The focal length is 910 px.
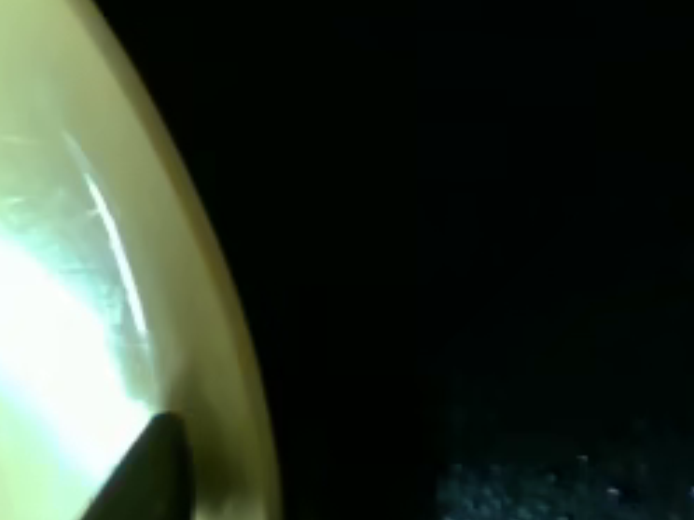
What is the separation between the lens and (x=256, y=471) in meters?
0.09

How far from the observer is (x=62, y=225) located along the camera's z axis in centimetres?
8.6

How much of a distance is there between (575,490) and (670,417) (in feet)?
0.04

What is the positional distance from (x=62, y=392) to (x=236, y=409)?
0.061ft

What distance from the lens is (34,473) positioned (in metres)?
0.10

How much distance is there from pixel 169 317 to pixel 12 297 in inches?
0.64

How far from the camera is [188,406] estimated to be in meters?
0.09

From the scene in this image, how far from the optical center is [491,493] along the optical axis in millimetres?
101

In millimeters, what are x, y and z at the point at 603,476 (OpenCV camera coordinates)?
(26, 22, 100)

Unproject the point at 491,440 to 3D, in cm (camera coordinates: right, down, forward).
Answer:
(1.4, 1.8, 9.9)

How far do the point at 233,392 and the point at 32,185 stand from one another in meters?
0.03

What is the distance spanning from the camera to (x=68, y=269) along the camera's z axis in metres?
0.09

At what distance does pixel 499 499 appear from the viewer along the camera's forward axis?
0.333ft

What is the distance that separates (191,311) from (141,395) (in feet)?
0.04

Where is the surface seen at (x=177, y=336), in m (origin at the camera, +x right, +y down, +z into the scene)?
(-0.017, 0.007, 0.089)

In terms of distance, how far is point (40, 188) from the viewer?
84mm

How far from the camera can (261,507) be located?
0.308 ft
